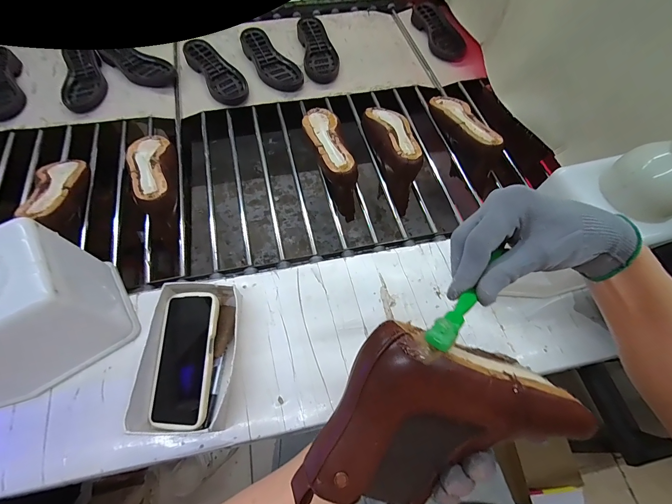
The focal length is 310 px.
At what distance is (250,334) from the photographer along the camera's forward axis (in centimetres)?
46.3

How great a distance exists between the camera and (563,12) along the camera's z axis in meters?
0.540

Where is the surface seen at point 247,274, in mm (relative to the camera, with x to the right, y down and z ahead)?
(-150, 39, 523)

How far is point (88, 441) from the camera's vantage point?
40.3 centimetres

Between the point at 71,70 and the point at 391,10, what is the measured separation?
0.913 meters

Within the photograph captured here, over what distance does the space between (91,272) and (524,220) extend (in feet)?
1.709

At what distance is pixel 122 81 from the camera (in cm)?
77.8

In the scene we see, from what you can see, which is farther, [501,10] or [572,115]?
[501,10]

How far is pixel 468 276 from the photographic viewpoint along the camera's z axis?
0.232m

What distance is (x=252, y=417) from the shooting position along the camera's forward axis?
0.416m

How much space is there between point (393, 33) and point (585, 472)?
1580 millimetres

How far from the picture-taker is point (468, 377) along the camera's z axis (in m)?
0.190

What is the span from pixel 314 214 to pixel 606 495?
1362 millimetres

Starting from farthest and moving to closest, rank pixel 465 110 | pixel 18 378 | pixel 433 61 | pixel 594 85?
pixel 433 61 → pixel 465 110 → pixel 594 85 → pixel 18 378

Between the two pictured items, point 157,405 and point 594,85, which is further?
point 594,85

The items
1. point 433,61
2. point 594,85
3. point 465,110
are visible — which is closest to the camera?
point 594,85

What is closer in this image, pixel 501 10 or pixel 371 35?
pixel 501 10

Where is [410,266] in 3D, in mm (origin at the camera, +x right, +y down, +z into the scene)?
(126, 24, 519)

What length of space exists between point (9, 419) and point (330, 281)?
46.9 cm

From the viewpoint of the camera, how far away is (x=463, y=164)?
69.4 centimetres

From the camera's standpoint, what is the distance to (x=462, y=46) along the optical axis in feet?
2.796

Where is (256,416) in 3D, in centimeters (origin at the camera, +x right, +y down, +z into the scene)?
(-10.7, 22.1, 41.7)

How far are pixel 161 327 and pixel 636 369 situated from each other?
53.4 cm
